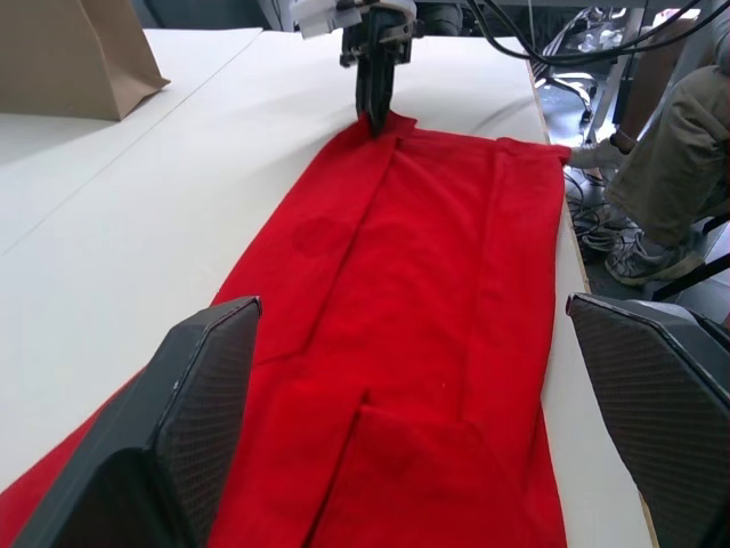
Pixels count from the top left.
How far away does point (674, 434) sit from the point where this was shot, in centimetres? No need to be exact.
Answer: 7
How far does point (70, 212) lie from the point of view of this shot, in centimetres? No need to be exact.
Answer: 36
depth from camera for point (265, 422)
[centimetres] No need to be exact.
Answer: 21
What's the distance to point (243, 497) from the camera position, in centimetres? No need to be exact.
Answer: 18
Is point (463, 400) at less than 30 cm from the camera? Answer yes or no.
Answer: Yes
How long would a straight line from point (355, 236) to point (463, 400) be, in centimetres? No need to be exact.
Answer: 14
